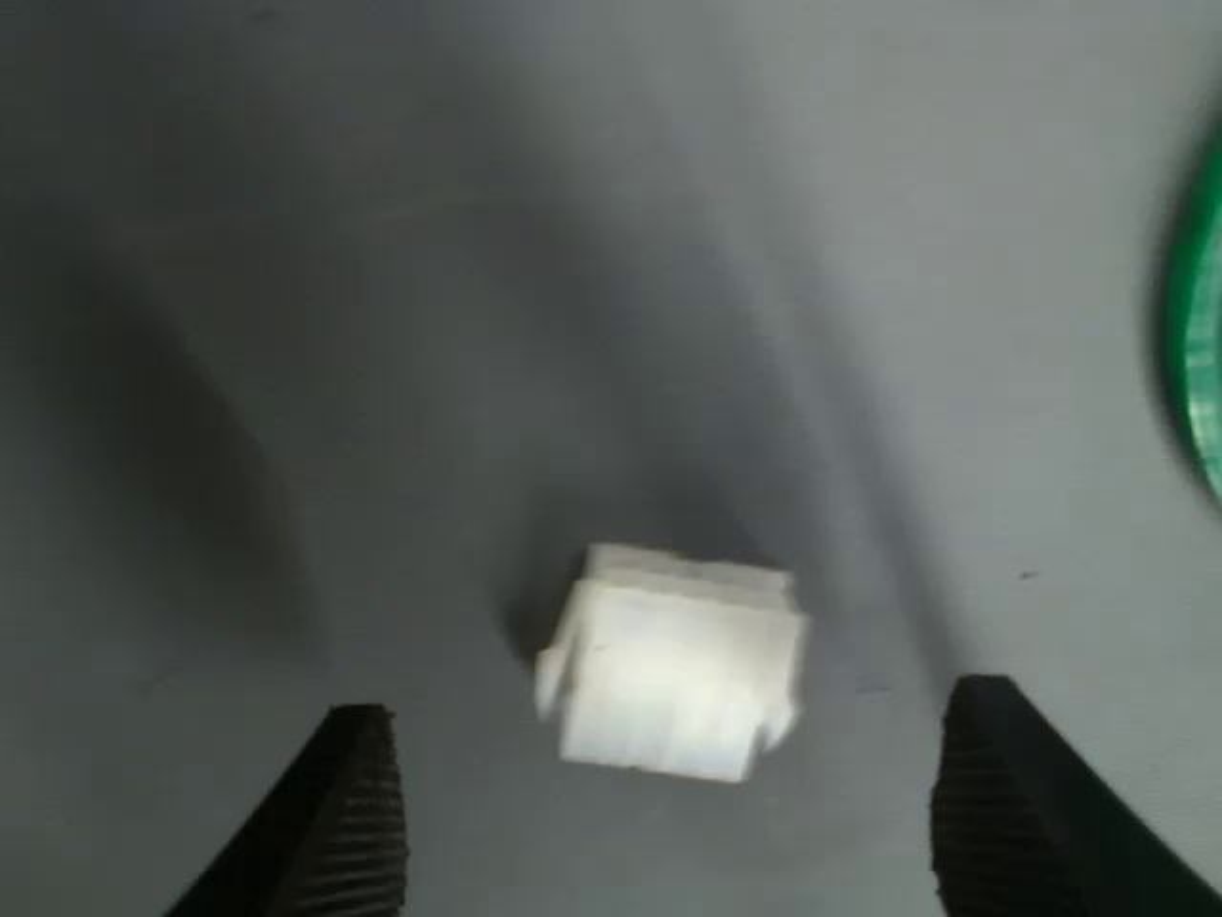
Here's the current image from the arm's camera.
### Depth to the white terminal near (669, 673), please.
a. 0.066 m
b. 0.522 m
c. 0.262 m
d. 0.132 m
d. 0.132 m

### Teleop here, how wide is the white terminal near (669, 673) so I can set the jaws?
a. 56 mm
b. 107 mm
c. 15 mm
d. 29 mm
d. 29 mm

